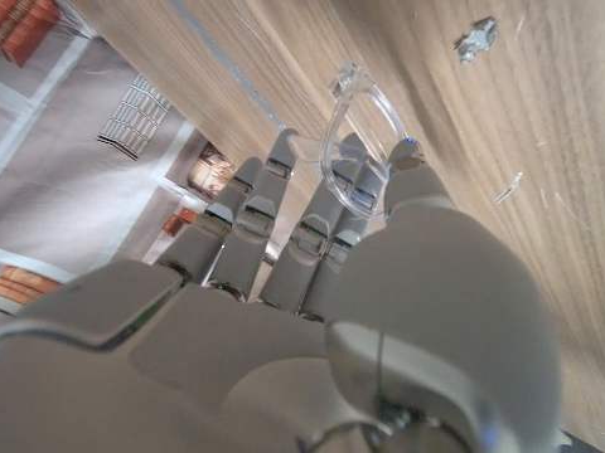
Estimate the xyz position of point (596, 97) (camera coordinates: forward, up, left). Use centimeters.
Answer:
(12.7, 5.3, -13.2)

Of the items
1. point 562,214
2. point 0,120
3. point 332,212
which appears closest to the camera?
point 332,212

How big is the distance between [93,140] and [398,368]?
55.5 centimetres

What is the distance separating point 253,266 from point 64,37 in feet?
1.748

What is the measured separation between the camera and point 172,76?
1.259 feet

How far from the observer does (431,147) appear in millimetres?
209

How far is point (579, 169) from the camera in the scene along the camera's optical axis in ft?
0.511

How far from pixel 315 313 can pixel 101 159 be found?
50.0 centimetres

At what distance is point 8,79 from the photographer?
399 millimetres

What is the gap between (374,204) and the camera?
130mm

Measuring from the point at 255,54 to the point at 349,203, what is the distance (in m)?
0.183

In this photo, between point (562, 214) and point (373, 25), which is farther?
point (562, 214)

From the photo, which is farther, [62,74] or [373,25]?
[62,74]

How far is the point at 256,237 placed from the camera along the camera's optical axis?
113mm

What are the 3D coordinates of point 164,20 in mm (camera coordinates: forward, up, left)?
(287, 190, 138)

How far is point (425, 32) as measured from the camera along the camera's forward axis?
0.485ft

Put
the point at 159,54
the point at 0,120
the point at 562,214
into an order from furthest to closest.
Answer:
1. the point at 0,120
2. the point at 159,54
3. the point at 562,214

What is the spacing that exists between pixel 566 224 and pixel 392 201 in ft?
0.602

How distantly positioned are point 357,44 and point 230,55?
14.1 centimetres

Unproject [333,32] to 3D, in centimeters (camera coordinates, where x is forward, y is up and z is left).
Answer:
(18.1, 11.4, -2.0)

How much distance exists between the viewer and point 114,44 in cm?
42.1

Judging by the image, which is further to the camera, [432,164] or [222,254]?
[432,164]

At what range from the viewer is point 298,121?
0.941ft
